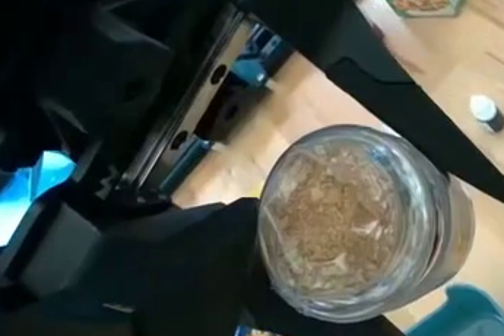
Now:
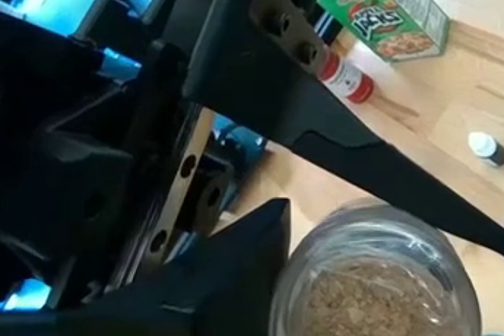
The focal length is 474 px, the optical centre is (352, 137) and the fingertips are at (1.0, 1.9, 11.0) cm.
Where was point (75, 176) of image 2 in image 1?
[123, 56]
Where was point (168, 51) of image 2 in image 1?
out of view
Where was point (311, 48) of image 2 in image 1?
out of view
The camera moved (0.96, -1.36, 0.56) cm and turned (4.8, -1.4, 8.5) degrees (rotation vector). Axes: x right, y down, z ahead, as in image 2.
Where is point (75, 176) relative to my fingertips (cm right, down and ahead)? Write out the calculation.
Match in image 1: (123, 56)
Lens distortion: small
With the camera's turn undone = (123, 56) rotated by (-4.8, 1.4, -8.5) degrees = (132, 130)
Disparity in x = 132 - 75 = 57 px
Pixels from centre = 132 - 352 = -220 px
Depth = (focal length × move right - pixels from centre × move ahead) / disparity = (474 × 0.96 - (-220) × 0.56) / 57 = (455.04 - (-123.2)) / 57 = 578.24 / 57 = 10.1 cm
Right of the camera = (x - centre x) × depth / focal length = (75 - 352) × 10.1 / 474 = -5.9 cm
Down from the camera = (y - centre y) × depth / focal length = (176 - 137) × 10.1 / 474 = 0.8 cm
From the fingertips = (right, down, depth) - fingertips = (-5.9, 0.8, 10.1) - (1.0, 1.9, 11.0) = (-6.9, -1.1, -0.9) cm
Would closing now pinch that exact spot? no
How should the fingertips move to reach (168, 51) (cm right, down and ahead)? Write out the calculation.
Match in image 1: out of view, so can't triangulate
Depth by eye ≈ 11.2 cm
Right of the camera = (x - centre x) × depth / focal length = (168 - 352) × 11.2 / 474 = -4.3 cm
Down from the camera = (y - centre y) × depth / focal length = (51 - 137) × 11.2 / 474 = -2.0 cm
From the fingertips = (right, down, depth) - fingertips = (-4.3, -2.0, 11.2) - (1.0, 1.9, 11.0) = (-5.3, -3.9, 0.2) cm
Would closing now pinch that exact spot? no
